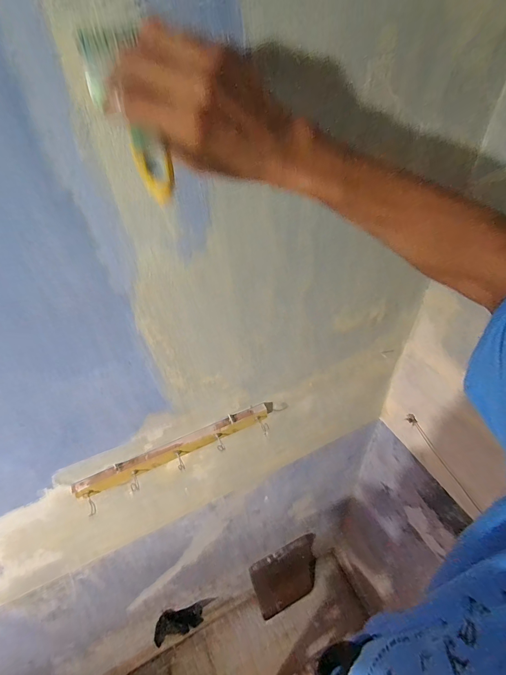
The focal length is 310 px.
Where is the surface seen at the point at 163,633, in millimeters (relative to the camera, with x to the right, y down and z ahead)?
(-368, 1218, 1258)

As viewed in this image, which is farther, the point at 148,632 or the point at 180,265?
the point at 148,632

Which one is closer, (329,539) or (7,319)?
(7,319)

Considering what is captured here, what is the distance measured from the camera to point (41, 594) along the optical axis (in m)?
0.756

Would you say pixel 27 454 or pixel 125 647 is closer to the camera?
pixel 27 454

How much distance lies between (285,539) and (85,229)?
1485 millimetres

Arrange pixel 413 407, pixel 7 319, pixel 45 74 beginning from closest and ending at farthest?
1. pixel 45 74
2. pixel 7 319
3. pixel 413 407

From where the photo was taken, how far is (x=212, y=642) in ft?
5.361

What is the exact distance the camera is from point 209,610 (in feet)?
5.647

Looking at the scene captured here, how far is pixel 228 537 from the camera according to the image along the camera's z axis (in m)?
1.029

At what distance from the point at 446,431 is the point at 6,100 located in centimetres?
97.8

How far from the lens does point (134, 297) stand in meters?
0.404

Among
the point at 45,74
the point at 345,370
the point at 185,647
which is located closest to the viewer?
the point at 45,74

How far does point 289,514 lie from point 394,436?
57.1 cm

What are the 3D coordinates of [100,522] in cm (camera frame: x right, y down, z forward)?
(-33.4, 40.5, 67.0)

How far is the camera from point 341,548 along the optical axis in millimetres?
1709

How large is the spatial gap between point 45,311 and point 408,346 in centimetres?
76.7

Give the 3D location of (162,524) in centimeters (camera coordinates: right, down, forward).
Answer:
(-23.9, 49.5, 81.0)

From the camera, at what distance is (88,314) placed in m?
0.393

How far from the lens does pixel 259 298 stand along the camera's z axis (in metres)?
0.496

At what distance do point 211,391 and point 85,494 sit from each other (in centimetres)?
30.2

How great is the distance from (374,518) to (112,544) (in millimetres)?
1027

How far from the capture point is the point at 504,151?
506 mm
